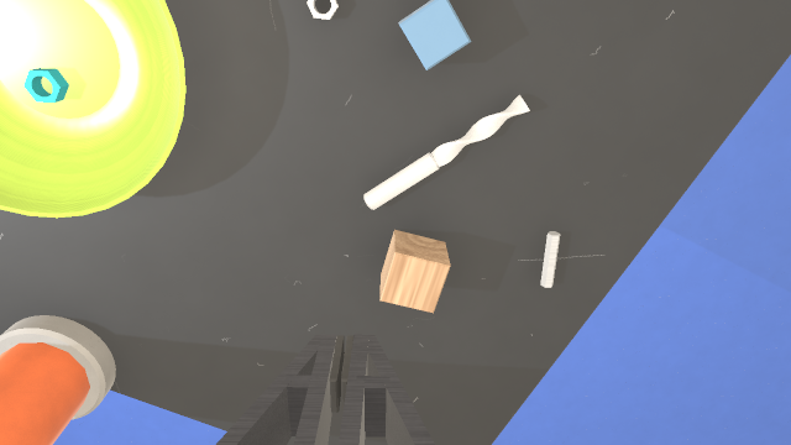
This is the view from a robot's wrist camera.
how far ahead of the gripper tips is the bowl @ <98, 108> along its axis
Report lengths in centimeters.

24.3 cm.

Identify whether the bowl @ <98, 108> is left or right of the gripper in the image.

Looks like left.

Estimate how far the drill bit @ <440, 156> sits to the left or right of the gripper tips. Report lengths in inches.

1.6 in to the right.

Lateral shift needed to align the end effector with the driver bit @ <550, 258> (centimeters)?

About 12.4 cm to the right.

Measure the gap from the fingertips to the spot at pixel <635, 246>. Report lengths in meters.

Distance is 0.329 m.

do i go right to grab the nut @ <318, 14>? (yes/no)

no

